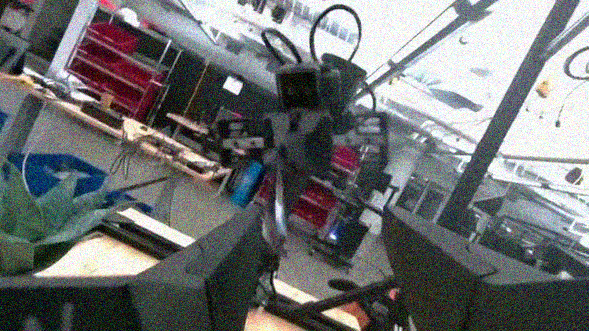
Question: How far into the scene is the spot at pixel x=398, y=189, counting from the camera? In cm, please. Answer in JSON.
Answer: {"answer_cm": 439}

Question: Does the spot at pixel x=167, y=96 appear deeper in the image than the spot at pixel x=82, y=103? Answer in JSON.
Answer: {"answer": true}

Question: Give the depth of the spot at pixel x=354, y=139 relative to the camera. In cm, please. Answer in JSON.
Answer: {"answer_cm": 31}

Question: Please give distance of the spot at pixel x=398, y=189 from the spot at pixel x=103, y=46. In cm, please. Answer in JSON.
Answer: {"answer_cm": 468}

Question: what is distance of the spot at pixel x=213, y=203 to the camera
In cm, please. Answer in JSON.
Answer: {"answer_cm": 392}

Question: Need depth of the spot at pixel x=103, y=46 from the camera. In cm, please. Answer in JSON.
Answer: {"answer_cm": 415}

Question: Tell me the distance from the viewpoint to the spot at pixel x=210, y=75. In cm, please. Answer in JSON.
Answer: {"answer_cm": 452}

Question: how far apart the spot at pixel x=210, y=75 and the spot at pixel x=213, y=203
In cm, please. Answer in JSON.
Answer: {"answer_cm": 198}

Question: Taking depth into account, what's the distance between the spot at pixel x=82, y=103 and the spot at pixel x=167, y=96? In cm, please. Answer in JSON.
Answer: {"answer_cm": 257}

